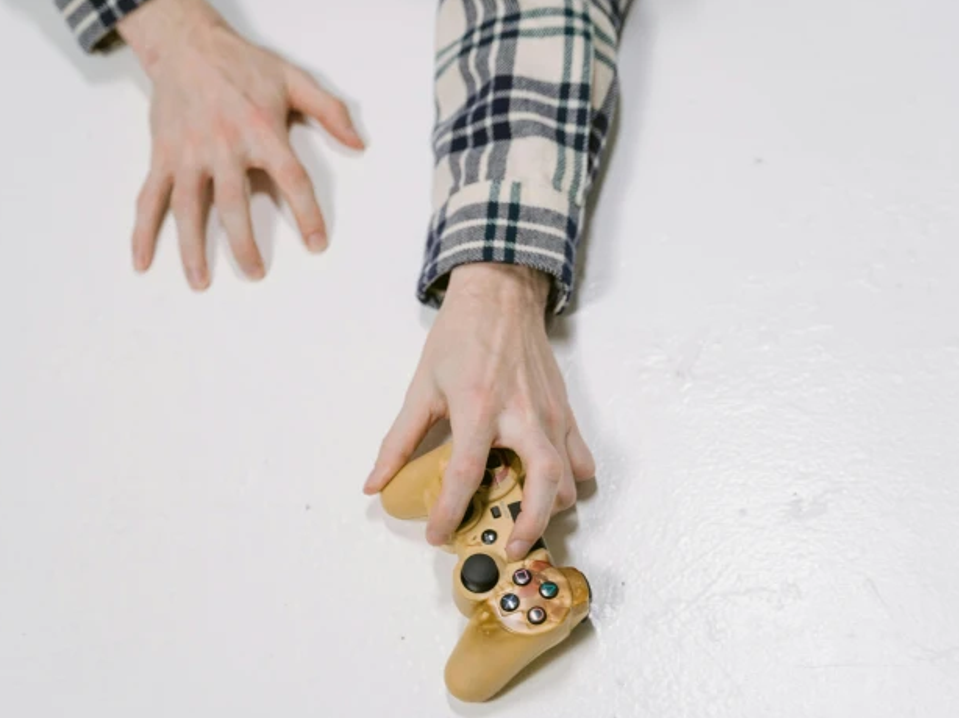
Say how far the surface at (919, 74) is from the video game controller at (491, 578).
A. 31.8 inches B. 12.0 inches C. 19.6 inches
C.
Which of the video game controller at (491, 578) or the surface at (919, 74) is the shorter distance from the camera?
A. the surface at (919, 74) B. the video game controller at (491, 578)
B.
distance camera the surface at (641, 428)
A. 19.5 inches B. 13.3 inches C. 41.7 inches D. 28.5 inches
C.
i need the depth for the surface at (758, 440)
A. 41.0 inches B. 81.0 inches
A.
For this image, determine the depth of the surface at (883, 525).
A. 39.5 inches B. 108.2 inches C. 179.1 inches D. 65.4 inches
A.
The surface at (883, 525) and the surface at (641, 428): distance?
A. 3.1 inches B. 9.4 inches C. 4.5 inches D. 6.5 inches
D.
